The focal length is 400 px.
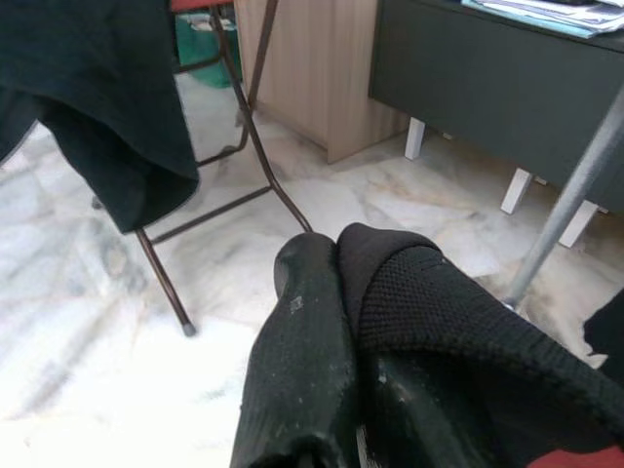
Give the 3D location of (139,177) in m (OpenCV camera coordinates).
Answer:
(-0.187, -0.059, 0.423)

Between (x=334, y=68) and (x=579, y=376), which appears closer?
(x=579, y=376)

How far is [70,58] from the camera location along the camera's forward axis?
0.33 meters

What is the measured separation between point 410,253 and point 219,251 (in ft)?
3.58

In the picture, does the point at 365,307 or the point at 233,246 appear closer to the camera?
the point at 365,307

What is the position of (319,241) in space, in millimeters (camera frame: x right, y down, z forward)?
(1, 2, 91)

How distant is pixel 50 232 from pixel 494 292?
49.56 inches

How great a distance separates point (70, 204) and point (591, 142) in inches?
53.68

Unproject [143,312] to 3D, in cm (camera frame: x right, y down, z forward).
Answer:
(-42.1, 19.3, 97.3)

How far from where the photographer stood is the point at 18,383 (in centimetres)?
84.7

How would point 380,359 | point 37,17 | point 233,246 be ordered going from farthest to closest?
point 233,246
point 37,17
point 380,359

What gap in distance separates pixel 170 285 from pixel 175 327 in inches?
4.17

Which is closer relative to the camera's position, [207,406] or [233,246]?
[207,406]

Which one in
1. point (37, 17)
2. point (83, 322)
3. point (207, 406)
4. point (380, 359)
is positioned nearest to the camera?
point (380, 359)

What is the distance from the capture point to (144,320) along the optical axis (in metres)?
0.96

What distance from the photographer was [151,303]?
3.249 feet

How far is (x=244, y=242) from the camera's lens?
3.770ft

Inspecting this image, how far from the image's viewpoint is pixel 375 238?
0.08 meters

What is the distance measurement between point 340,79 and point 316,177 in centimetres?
32.5

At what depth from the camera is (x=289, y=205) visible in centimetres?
108.0

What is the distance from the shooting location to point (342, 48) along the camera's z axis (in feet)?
3.82

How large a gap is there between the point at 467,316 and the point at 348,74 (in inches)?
50.10

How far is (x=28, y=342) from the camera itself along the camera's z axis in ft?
3.00
